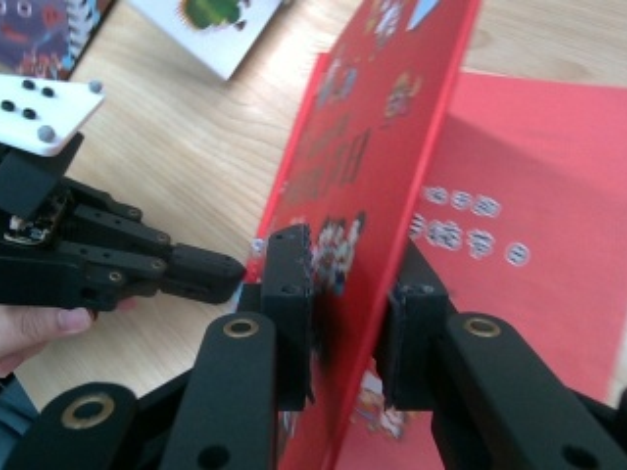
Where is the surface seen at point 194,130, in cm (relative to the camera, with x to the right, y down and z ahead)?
(-8.0, -7.1, 28.5)

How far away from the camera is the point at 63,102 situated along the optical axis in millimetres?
166

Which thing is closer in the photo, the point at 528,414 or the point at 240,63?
the point at 528,414

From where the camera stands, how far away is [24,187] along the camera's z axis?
0.528 ft

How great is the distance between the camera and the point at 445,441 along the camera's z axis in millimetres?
65

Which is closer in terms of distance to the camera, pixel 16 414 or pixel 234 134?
pixel 234 134

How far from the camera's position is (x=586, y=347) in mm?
183

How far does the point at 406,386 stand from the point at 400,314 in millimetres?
14

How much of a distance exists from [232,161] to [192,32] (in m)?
0.08

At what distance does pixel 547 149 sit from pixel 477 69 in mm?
56

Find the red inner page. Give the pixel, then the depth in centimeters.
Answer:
(551,226), 19.7 centimeters

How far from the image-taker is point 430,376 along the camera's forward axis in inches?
2.89

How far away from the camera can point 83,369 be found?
0.925 feet

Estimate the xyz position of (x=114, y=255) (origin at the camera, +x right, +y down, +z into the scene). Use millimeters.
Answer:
(-90, 9, 190)

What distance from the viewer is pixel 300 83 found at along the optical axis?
261mm

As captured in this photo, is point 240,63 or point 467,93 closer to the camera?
point 467,93

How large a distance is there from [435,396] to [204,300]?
0.586 ft

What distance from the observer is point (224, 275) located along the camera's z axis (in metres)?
0.22
